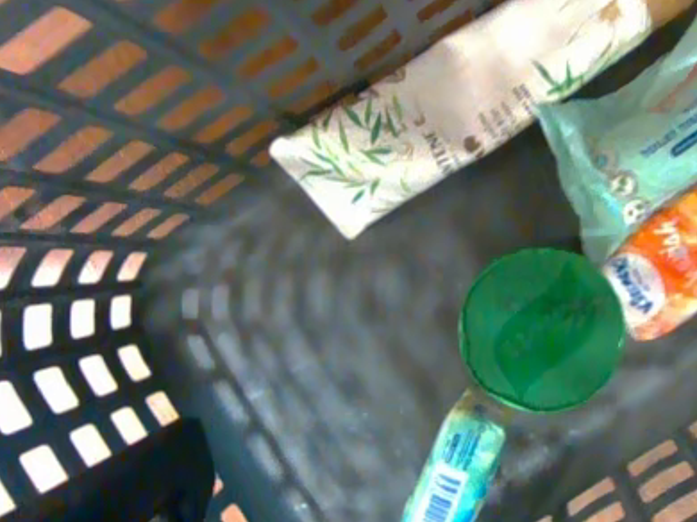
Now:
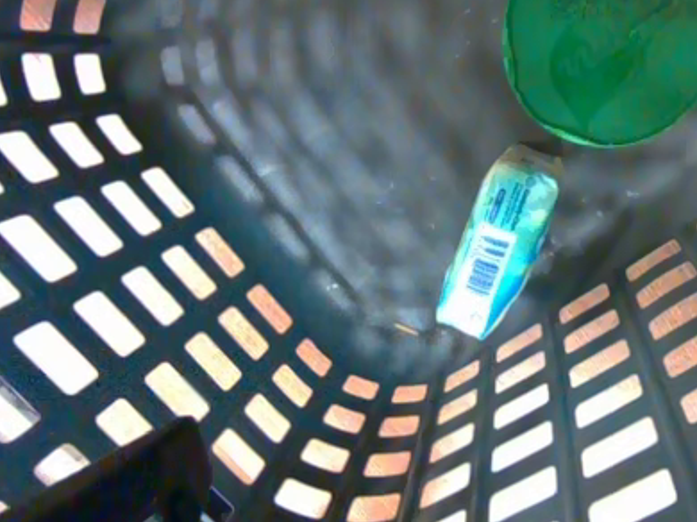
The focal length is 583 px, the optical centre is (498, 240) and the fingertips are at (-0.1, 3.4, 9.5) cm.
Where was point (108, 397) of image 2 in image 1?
out of view
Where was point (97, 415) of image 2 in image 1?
out of view
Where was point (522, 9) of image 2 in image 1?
[476, 301]
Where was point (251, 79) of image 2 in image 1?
[254, 317]
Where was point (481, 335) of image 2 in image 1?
out of view
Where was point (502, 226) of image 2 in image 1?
[455, 466]
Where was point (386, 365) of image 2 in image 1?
out of view
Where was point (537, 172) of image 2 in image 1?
[487, 420]
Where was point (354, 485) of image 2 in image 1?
out of view
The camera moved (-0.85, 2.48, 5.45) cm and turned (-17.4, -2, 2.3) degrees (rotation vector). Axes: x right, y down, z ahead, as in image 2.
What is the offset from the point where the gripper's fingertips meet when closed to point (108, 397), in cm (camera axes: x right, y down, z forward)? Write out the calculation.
In image 1: out of view, so can't triangulate
Estimated depth: about 19.4 cm
Right of the camera: about -13.2 cm
Down from the camera: about 5.3 cm
From the fingertips = (right, down, depth) - fingertips = (-13.2, 5.3, 19.4) - (-0.1, 3.4, 9.5) = (-13.1, 1.9, 9.9) cm
If I closed now, would that point be between the fingertips? no
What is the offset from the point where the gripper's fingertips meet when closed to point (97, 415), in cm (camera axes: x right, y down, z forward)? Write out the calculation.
In image 1: out of view, so can't triangulate
Estimated depth: about 18.9 cm
Right of the camera: about -13.2 cm
Down from the camera: about 5.8 cm
From the fingertips = (right, down, depth) - fingertips = (-13.2, 5.8, 18.9) - (-0.1, 3.4, 9.5) = (-13.1, 2.4, 9.4) cm
If I closed now, would that point be between the fingertips? no
